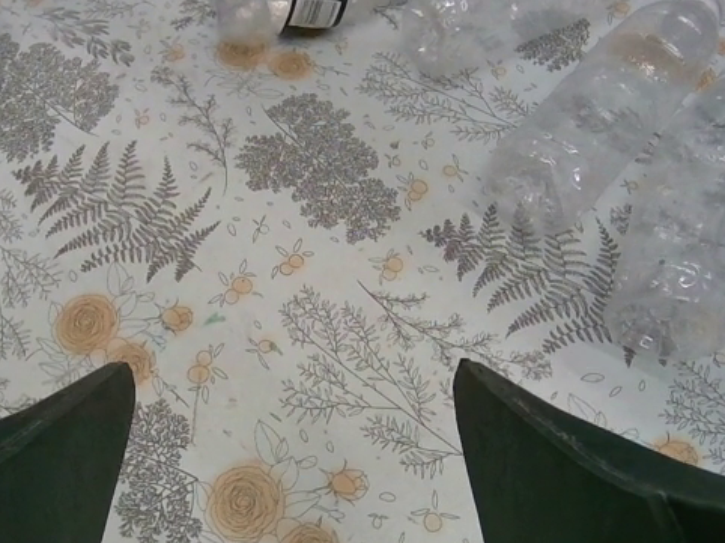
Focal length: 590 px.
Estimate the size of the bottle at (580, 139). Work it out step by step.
True size ≈ 20.0 cm
Opposite edges: (502, 218), (720, 0)
Size in the image = √((720 − 502)² + (218 − 0)²) = 308 px
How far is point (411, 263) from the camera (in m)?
0.364
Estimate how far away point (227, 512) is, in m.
0.311
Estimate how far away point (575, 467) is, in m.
0.085
